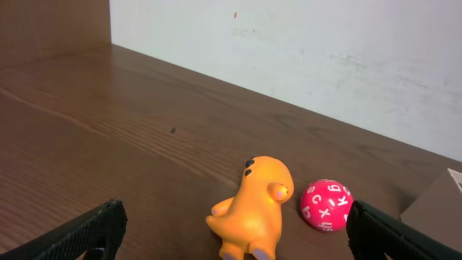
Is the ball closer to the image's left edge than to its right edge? no
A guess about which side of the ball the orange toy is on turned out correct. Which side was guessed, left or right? left
